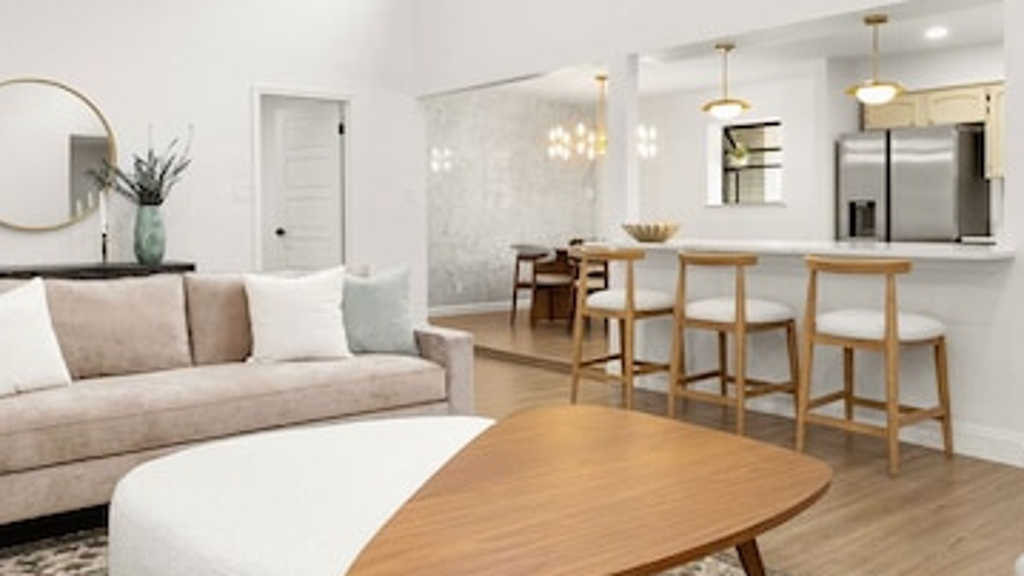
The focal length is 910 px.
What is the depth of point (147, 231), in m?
5.691
